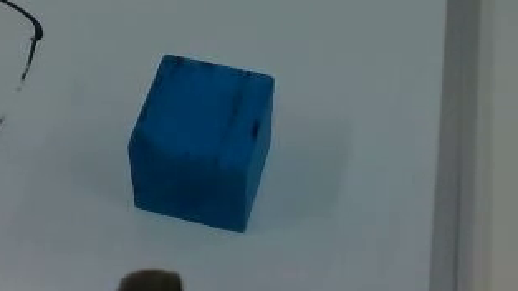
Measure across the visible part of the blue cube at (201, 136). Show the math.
Real span ≈ 6.7 cm
Opposite edges: (181, 219), (219, 65)
Span in pixels = sqrt((219 - 181)^2 + (219 - 65)^2) = 159 px
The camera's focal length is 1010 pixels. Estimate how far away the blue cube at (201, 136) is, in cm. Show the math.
Distance from the camera = focal length * real span / span in pixels = 1010 * 6.7 / 159 = 42.6 cm
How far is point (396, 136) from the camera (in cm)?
45.4
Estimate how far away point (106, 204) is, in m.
0.43
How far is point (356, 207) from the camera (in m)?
0.43
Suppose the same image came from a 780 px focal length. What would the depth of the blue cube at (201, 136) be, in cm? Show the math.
Distance from the camera = focal length * real span / span in pixels = 780 * 6.7 / 159 = 32.9 cm
